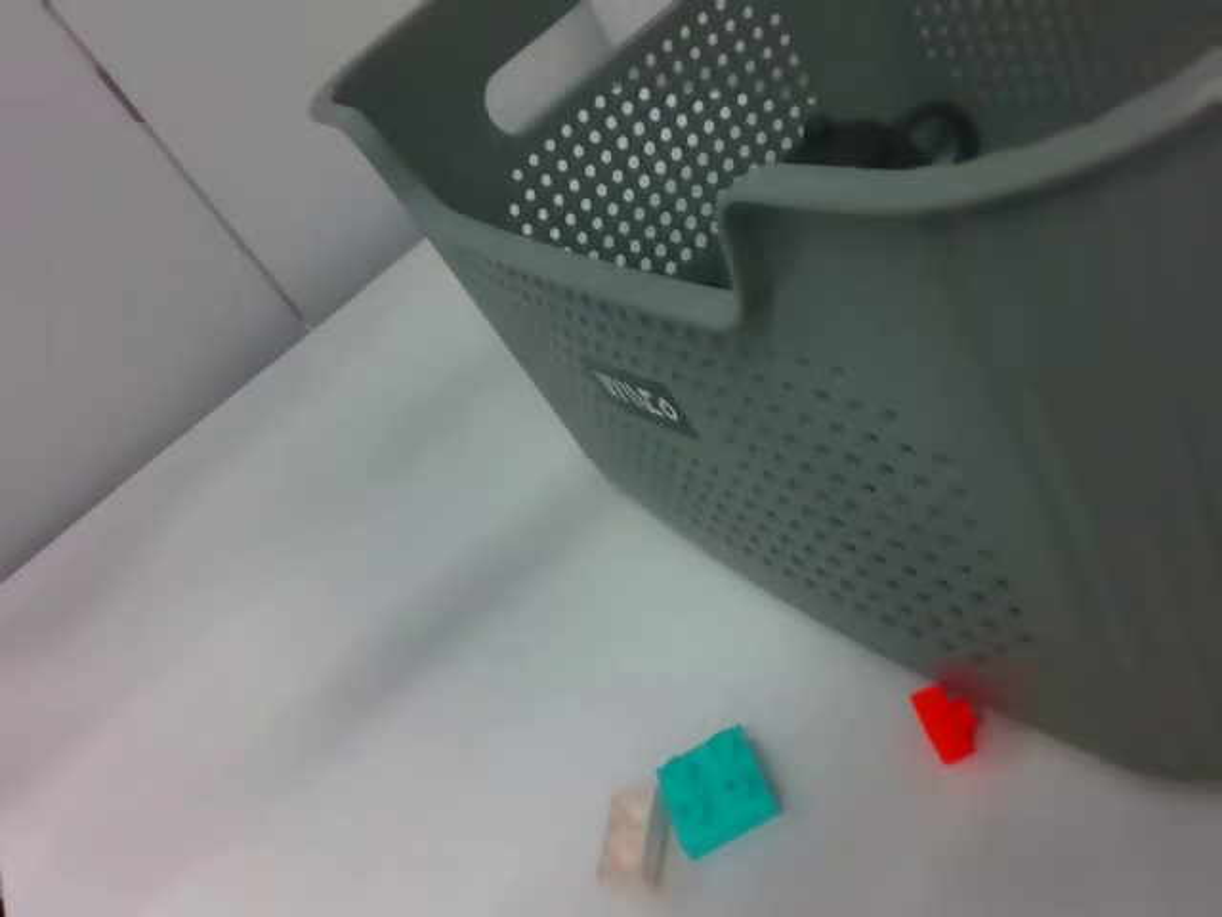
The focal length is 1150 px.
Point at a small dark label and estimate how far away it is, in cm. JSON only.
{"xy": [646, 400], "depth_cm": 34.6}
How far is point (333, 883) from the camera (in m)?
0.422
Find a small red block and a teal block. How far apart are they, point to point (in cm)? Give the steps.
Small red block: at (948, 717), depth ~ 33.0 cm
Teal block: at (715, 788), depth ~ 35.6 cm
Gap in the image plane ~ 7.0 cm
Depth gap = 35.6 - 33.0 = 2.6 cm
Straight-line distance = sqrt(gap in the image plane**2 + depth gap**2) = sqrt(7.0**2 + 2.6**2) = 7.5 cm
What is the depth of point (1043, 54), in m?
0.481
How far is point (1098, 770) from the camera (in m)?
0.311
